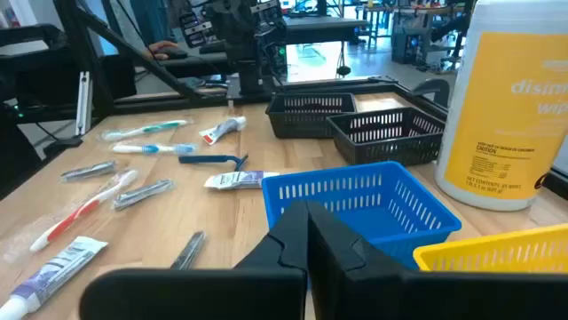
Would an arrow drawn from the gripper pointing toward the toothbrush seen at <127, 178> aim to the right or left? Answer in JSON.

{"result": "left"}

Which side should I shove the toothbrush seen at <127, 178> from, left or right, so it slides out of the frame across the closer side edge? Answer in JSON.

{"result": "right"}

